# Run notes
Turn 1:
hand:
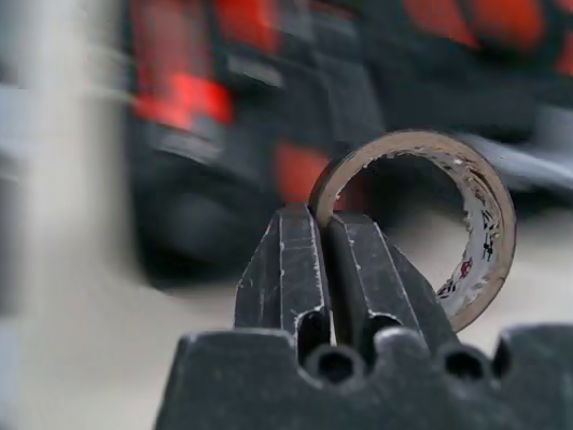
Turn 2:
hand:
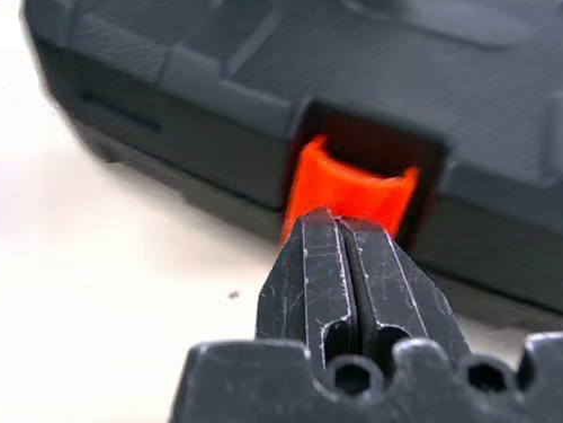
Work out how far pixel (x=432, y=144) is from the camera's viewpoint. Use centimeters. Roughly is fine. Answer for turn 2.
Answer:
Close to 10 centimetres.
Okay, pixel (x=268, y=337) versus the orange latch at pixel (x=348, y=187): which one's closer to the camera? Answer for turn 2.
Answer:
Pretty sure it's pixel (x=268, y=337).
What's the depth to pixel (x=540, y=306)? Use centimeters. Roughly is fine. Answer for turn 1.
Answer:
The depth is 18 centimetres.
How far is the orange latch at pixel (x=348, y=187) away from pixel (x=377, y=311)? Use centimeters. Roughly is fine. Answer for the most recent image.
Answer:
About 4 centimetres apart.
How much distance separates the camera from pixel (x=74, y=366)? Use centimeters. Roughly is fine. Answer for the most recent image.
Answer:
13 centimetres or so.
